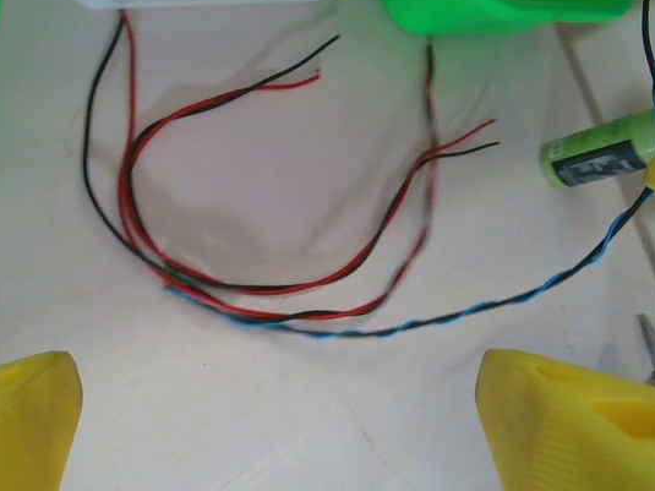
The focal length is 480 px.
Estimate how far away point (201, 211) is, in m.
0.296
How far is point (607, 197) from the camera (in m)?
0.523
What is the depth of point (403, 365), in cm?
34.1
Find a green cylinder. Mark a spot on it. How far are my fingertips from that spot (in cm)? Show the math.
Where the fingertips would meet: at (278, 375), depth ≈ 9.4 cm
Green cylinder: at (618, 147), depth ≈ 41.3 cm
Ahead = object depth - fingertip depth = 41.3 - 9.4 = 31.9 cm
Right of the fingertips ≈ 30.1 cm
Down from the fingertips ≈ -7.7 cm
Total distance = sqrt(ahead^2 + right^2 + down^2) = sqrt(31.9^2 + 30.1^2 + (-7.7)^2) = 44.5 cm
